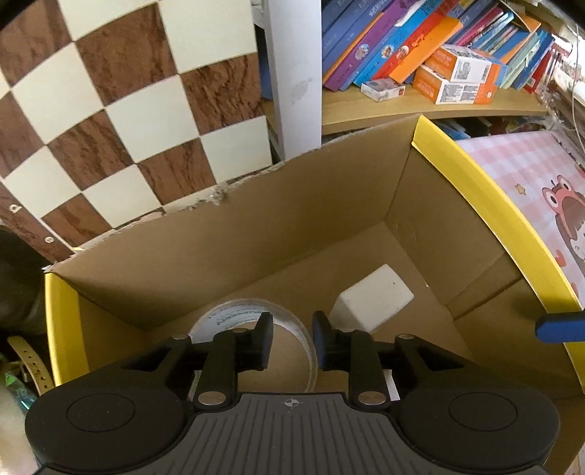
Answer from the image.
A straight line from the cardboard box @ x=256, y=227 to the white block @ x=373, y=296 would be 0.08 meters long.
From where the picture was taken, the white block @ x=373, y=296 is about 0.16 meters away.
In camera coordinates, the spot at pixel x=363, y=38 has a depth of 0.24 meters.
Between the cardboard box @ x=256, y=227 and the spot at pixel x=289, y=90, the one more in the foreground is the cardboard box @ x=256, y=227.
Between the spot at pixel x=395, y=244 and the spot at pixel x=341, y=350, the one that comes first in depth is the spot at pixel x=341, y=350.
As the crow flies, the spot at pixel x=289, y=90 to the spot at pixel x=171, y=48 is 0.15 meters.
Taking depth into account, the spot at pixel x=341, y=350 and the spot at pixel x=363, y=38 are 0.33 meters apart.
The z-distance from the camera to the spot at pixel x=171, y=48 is 0.07 meters.
